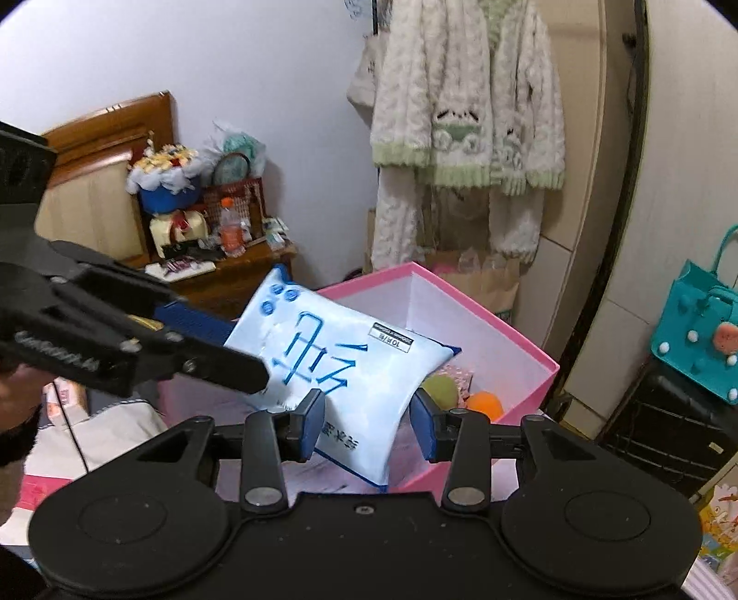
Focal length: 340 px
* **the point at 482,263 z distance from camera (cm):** 103.9
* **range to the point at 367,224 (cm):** 150.5
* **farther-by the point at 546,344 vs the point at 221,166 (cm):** 19.9
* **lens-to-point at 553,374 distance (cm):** 24.5
